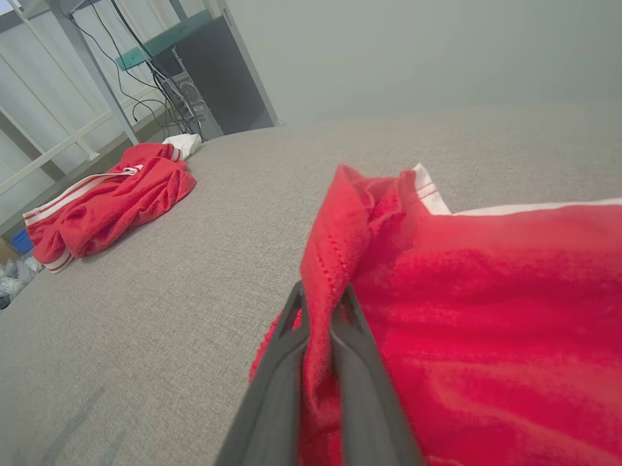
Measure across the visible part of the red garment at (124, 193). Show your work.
True size: about 21.0 cm
Edges: (34, 248), (180, 160)
Apparent size = sqrt((180 - 34)^2 + (248 - 160)^2) = 170 px
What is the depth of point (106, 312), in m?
0.269
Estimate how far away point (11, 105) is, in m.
1.696
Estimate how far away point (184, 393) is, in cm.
18.6
